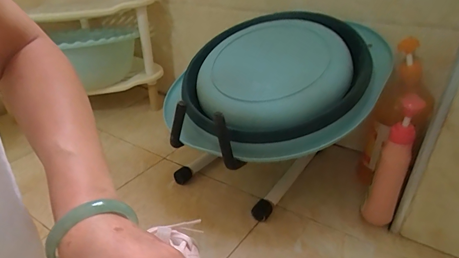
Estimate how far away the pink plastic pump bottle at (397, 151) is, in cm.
55.0
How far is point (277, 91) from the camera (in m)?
0.559
